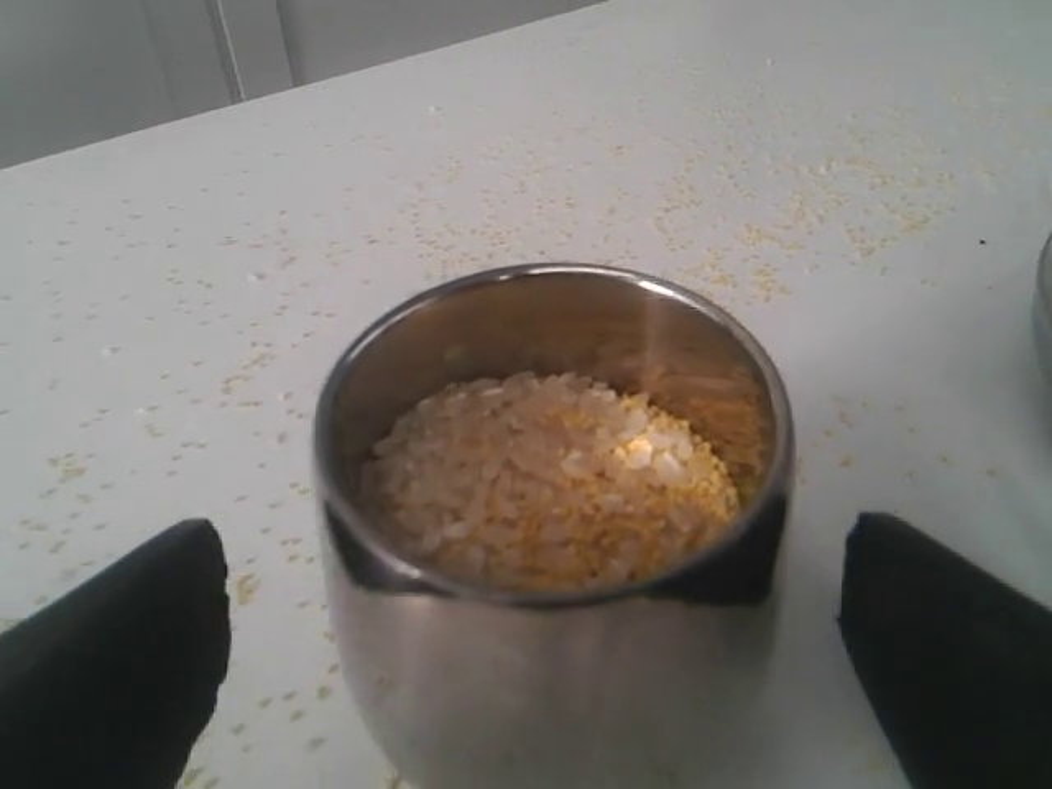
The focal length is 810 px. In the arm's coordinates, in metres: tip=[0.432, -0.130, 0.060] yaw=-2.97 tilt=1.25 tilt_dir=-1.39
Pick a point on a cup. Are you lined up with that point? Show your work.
Cup: at (561, 674)
Going straight down, the gripper lands at: (535, 576)
Gap right in the picture ~ 0.002 m
Gap up in the picture ~ -0.021 m
Picture right, in the arm's axes = (cos(yaw), sin(yaw)) = (cos(-2.97), sin(-2.97)) = (-0.985, -0.171)
Picture up, in the arm's axes = (-sin(yaw), cos(yaw)) = (0.171, -0.985)
Move = gap right * picture right + gap up * picture up = 0.002 * (-0.985, -0.171) + (-0.021) * (0.171, -0.985) = (-0.006, 0.020) m
Goal = tip + move = (0.432, -0.130) + (-0.006, 0.020) = (0.426, -0.110) m
Length of the move = sqrt((-0.006)**2 + 0.020**2) = 0.021 m
Lined up (within 0.02 m)? 0.021 >= 0.02, so no
